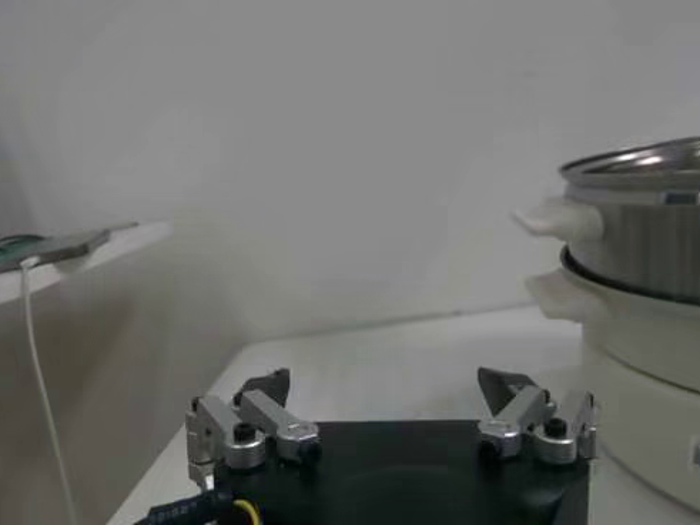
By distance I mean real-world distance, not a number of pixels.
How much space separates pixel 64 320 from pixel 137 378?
0.490 ft

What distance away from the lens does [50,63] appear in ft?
2.216

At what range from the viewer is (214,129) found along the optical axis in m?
0.678

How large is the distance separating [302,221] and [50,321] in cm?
45.3

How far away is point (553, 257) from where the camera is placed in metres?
0.679

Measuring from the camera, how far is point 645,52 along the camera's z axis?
0.609m

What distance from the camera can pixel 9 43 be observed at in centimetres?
67.4

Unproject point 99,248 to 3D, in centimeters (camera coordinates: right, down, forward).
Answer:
(-23.6, -1.3, 44.5)

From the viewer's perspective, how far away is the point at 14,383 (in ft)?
2.635

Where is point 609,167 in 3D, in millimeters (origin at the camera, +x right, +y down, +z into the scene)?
(233, -85, 418)

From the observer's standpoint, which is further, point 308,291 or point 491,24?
point 308,291

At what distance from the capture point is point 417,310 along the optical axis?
2.349 feet

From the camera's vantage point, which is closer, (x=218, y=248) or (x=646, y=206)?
(x=646, y=206)

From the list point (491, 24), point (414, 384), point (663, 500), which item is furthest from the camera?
point (491, 24)

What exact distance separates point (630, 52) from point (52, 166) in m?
0.832

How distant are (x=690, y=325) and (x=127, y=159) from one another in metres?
0.706

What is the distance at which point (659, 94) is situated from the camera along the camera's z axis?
2.029ft

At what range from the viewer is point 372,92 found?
64.9 cm

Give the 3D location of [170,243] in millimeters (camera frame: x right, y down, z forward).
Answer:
(-274, -29, 722)

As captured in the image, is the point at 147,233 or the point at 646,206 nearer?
the point at 646,206

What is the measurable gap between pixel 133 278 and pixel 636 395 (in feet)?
2.262

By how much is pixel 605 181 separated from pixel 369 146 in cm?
41.7

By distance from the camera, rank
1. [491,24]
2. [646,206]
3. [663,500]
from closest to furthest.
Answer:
[646,206] → [663,500] → [491,24]
